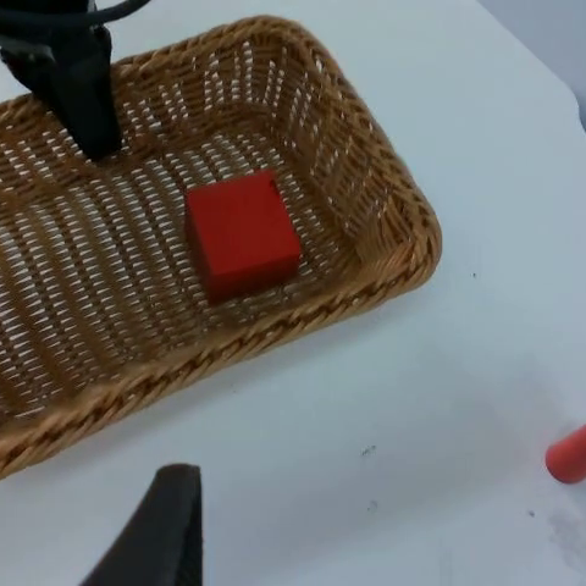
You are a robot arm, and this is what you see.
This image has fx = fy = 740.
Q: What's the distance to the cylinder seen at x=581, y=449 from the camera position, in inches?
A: about 19 inches
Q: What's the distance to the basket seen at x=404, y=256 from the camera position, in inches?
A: about 18 inches
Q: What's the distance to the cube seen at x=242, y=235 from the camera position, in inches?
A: about 20 inches
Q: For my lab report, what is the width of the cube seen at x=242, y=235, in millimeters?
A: about 69 millimeters
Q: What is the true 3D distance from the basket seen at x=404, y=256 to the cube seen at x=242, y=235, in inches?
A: about 4 inches
